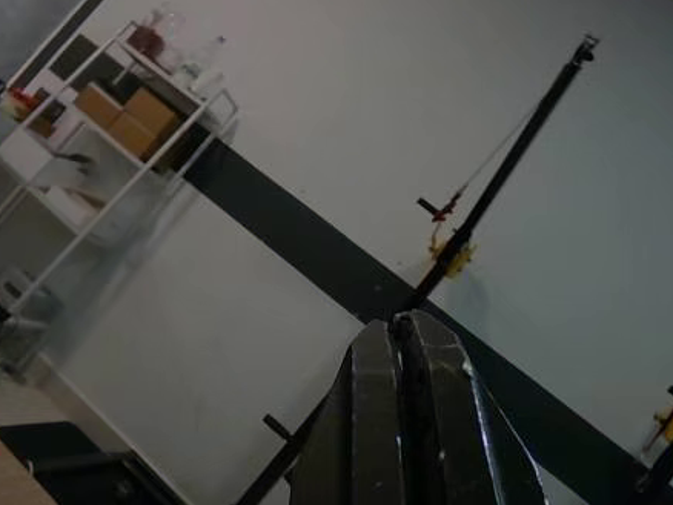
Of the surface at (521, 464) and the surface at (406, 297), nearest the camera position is the surface at (521, 464).
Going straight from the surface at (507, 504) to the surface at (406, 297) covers 80 inches.
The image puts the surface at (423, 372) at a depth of 3 inches.
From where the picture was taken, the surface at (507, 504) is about 3 inches away.
